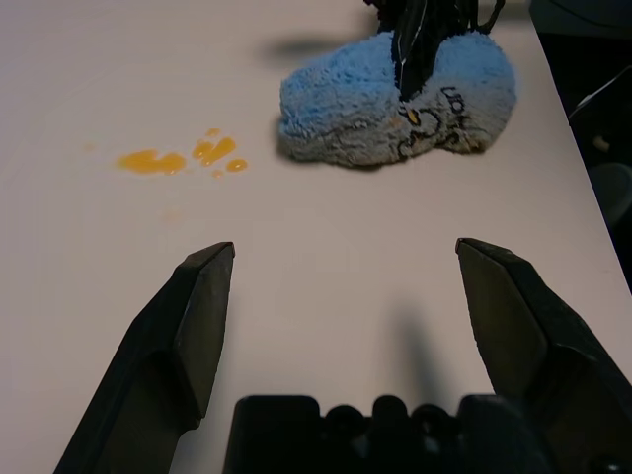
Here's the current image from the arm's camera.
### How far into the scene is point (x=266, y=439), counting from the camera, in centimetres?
Looks like 6.1 centimetres.

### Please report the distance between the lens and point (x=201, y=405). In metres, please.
I'd say 0.085 metres.

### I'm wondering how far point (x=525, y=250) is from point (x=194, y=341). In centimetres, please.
approx 17.3 centimetres

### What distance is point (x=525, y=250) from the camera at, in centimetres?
It's about 19.5 centimetres away.

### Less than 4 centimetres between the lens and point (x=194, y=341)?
no

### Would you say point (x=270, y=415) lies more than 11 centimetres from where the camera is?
no

